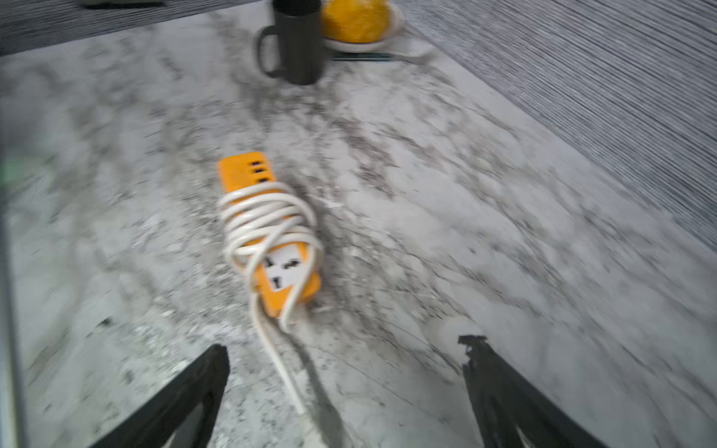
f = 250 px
Point [607, 293] sits 298 mm from the camera.
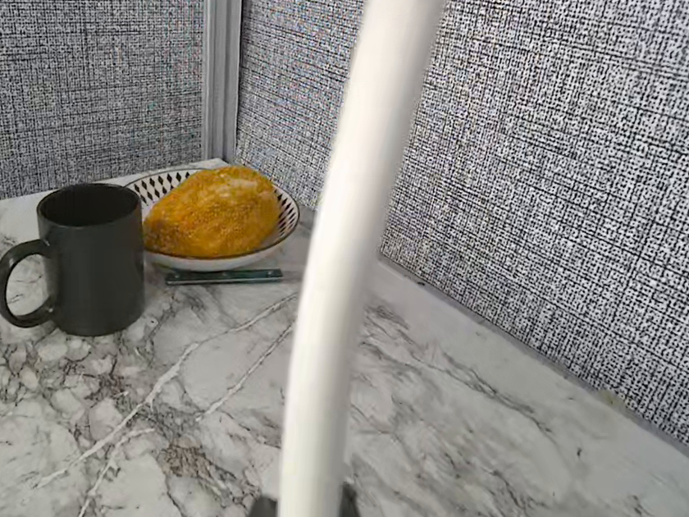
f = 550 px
Point [657, 370] sits 490 mm from the camera.
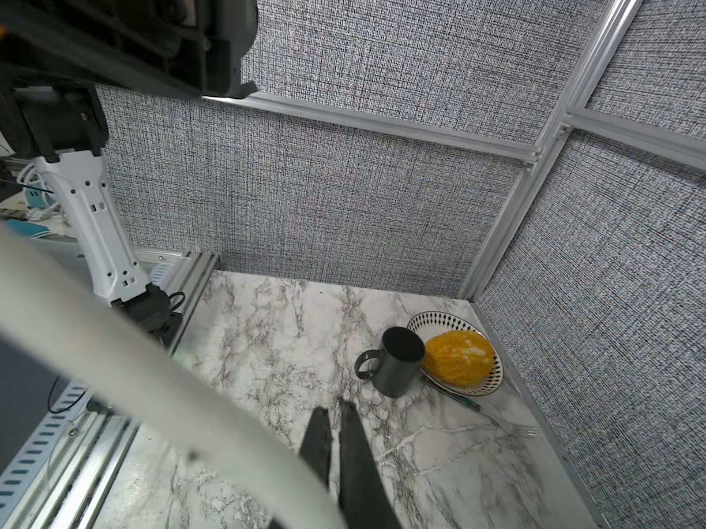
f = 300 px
Point [217, 190] sits 688 mm from the camera.
